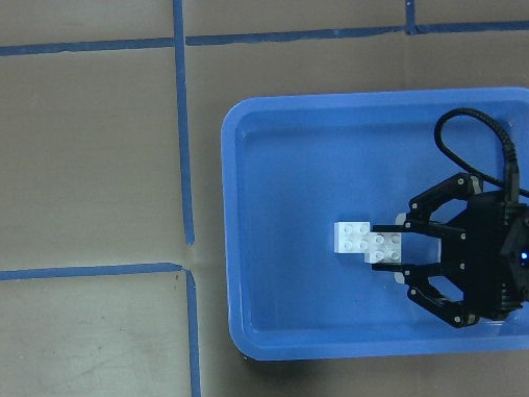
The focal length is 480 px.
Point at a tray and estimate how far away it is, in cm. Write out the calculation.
Position in the image: (311, 162)
Endpoints: (377, 93), (387, 354)
Size in pixels = √((387 - 377)² + (354 - 93)²) = 261 px
Real size ≈ 26.4 cm
Distance = focal length × real size / size in pixels = 480 × 26.4 / 261 = 48.6 cm
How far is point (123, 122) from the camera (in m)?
0.522
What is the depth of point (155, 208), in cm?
52.3
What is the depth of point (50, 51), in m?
0.522
